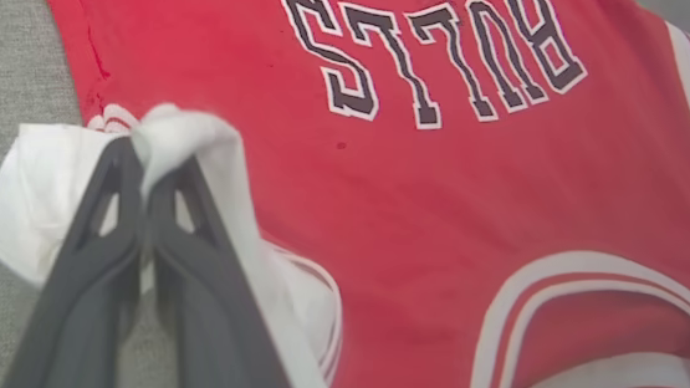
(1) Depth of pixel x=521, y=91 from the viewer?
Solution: Pixel x=521, y=91 sits about 12.3 in away.
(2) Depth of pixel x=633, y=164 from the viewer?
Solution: Pixel x=633, y=164 sits about 12.8 in away.
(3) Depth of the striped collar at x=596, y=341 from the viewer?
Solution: The striped collar at x=596, y=341 sits about 10.8 in away.
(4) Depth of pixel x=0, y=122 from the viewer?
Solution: Pixel x=0, y=122 sits about 7.3 in away.
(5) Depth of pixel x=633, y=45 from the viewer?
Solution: Pixel x=633, y=45 sits about 14.2 in away.
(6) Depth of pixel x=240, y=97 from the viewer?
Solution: Pixel x=240, y=97 sits about 9.2 in away.
